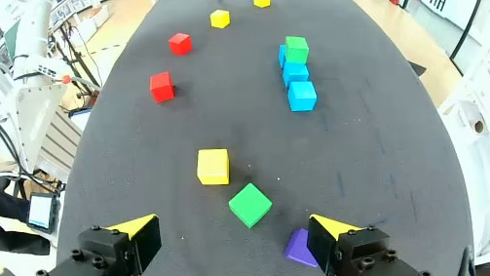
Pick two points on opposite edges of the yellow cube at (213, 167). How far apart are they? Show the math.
Real size: about 3.3 cm
Opposite edges: (197, 167), (229, 167)
Apparent size = 229 - 197 = 32 px
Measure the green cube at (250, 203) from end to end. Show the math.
Real size: about 3.3 cm
Opposite edges: (237, 217), (262, 192)
Apparent size = sqrt((262 - 237)^2 + (217 - 192)^2) = 35 px
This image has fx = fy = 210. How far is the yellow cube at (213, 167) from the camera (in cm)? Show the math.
Distance = focal length * real size / apparent size = 210 * 3.3 / 32 = 21.7 cm
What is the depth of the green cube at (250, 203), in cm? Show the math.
Distance = focal length * real size / apparent size = 210 * 3.3 / 35 = 19.8 cm
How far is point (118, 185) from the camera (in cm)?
23.0
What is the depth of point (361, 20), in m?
0.43
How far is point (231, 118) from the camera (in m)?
0.27
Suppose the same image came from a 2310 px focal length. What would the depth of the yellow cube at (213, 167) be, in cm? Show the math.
Distance = focal length * real size / apparent size = 2310 * 3.3 / 32 = 238.2 cm
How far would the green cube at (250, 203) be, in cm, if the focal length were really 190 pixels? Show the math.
Distance = focal length * real size / apparent size = 190 * 3.3 / 35 = 17.9 cm
